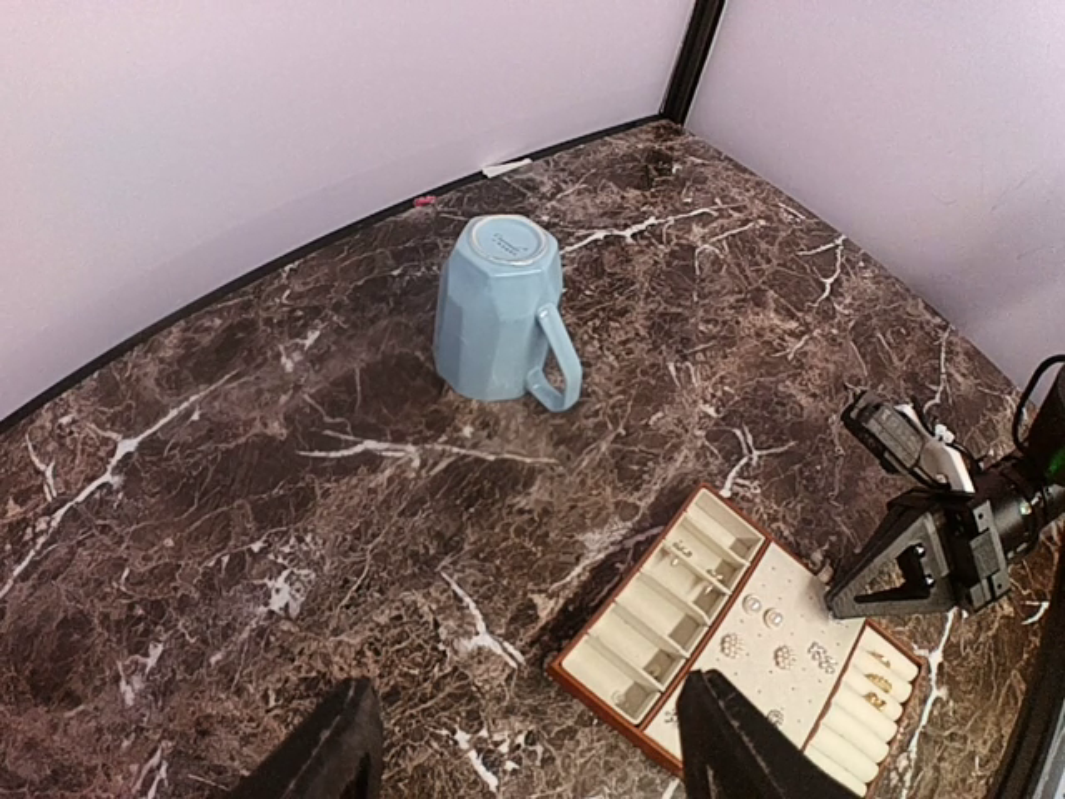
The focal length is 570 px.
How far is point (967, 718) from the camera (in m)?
0.28
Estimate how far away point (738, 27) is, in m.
0.63
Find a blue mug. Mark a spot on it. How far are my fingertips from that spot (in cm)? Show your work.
Where the fingertips would meet: pixel (532, 705), depth ≈ 9.2 cm
Blue mug: pixel (501, 278), depth ≈ 31.9 cm
Ahead = object depth - fingertip depth = 31.9 - 9.2 = 22.7 cm
Right of the fingertips ≈ -1.2 cm
Down from the fingertips ≈ -12.4 cm
Straight-line distance = sqrt(ahead^2 + right^2 + down^2) = sqrt(22.7^2 + (-1.2)^2 + (-12.4)^2) = 25.9 cm
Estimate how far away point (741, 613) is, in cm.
30.4
